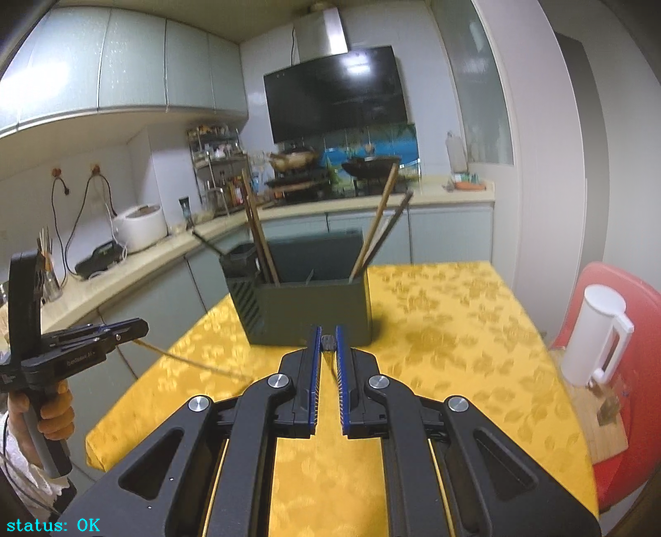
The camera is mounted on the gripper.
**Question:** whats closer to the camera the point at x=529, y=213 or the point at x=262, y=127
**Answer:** the point at x=529, y=213

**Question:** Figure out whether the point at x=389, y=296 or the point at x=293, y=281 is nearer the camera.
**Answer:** the point at x=293, y=281

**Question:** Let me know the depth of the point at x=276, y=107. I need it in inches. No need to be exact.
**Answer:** 54 inches

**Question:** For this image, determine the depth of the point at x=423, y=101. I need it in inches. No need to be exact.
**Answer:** 48 inches

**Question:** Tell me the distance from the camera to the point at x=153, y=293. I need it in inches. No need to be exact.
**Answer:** 29 inches

